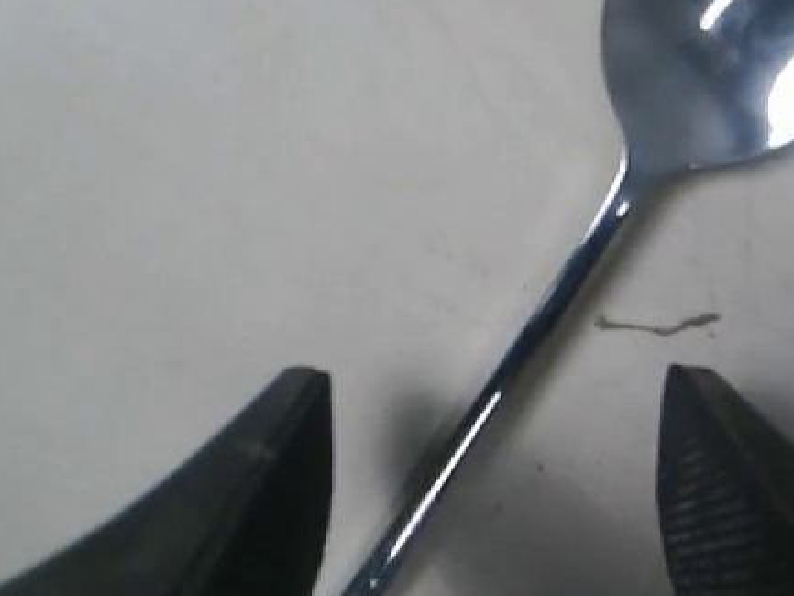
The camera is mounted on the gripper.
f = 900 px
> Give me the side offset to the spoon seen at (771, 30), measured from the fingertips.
3.7 centimeters right
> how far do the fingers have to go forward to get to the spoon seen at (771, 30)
2.1 centimeters
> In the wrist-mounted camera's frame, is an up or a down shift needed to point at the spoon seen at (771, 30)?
up
